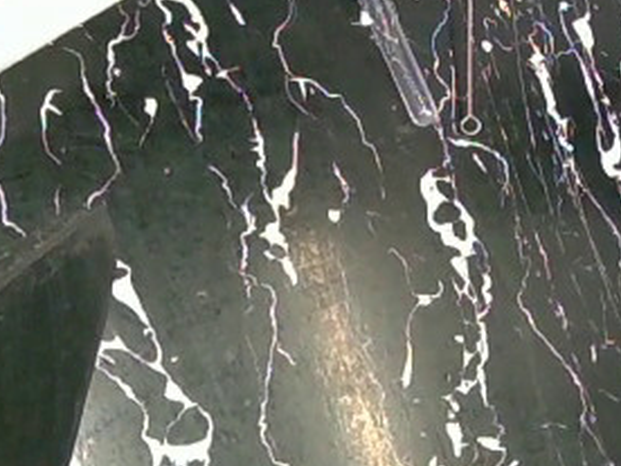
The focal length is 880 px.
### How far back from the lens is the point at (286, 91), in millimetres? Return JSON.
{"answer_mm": 377}

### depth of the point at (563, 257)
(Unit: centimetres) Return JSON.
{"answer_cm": 44.5}

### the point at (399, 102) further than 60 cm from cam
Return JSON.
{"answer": false}

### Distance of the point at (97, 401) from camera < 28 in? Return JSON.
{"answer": true}

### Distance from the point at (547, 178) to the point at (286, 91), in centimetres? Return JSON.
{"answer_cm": 15.5}

